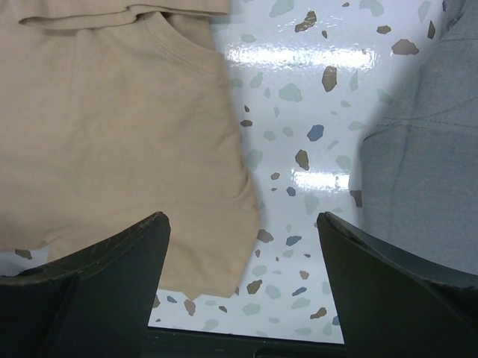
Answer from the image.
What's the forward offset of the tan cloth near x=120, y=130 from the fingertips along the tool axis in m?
0.12 meters
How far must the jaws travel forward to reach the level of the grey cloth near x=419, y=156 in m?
0.08 meters
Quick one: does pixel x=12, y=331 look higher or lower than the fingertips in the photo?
lower
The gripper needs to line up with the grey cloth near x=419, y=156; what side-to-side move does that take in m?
0.14 meters right
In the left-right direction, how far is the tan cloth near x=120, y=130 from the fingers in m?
0.11 meters left
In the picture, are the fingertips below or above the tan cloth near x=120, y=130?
below
